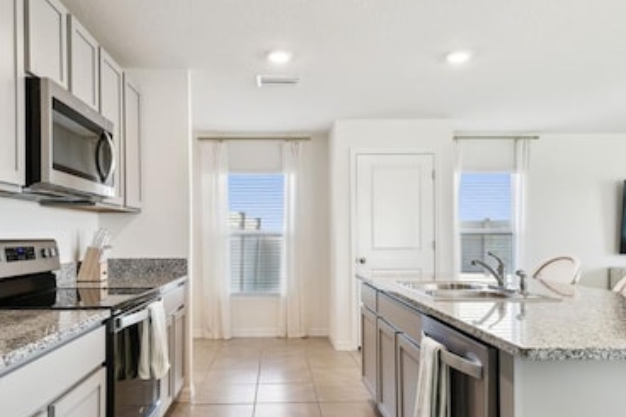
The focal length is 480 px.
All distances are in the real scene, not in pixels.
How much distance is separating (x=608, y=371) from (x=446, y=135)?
4.00 m

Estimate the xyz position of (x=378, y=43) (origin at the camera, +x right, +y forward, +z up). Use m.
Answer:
(0.39, 3.01, 1.00)

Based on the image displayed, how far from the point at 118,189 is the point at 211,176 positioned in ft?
8.43

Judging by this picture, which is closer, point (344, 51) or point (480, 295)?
point (480, 295)

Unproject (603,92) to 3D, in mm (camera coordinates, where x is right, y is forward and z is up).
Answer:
(2401, 4211, 958)

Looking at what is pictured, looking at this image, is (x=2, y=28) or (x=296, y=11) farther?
(x=296, y=11)

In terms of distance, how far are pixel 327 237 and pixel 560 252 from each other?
8.84ft

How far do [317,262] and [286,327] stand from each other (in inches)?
31.9

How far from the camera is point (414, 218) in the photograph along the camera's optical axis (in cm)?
499

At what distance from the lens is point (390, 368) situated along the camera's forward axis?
8.37ft

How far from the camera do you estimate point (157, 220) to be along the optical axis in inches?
129

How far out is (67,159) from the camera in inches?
80.5

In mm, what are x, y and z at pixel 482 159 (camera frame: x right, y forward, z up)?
(1933, 5722, 562)

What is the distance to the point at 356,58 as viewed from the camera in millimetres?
3259

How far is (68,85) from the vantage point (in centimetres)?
217

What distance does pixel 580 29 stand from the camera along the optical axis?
2.90m

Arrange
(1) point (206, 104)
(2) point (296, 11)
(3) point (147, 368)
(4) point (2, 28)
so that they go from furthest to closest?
(1) point (206, 104), (2) point (296, 11), (3) point (147, 368), (4) point (2, 28)

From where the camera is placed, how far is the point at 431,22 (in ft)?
9.01

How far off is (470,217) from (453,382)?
440 cm

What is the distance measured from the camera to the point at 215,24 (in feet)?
8.79

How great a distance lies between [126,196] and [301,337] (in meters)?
3.03

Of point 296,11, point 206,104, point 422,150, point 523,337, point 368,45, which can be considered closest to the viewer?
point 523,337

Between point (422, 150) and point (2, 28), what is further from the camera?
point (422, 150)
